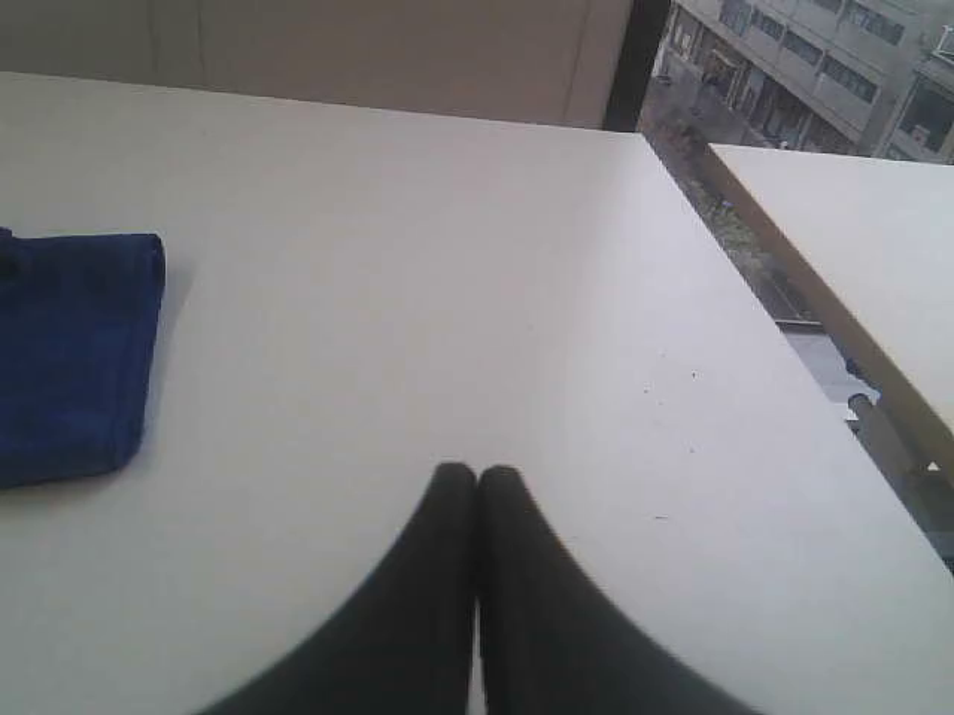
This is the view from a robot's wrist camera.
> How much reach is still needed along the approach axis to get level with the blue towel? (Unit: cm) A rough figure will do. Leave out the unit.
21
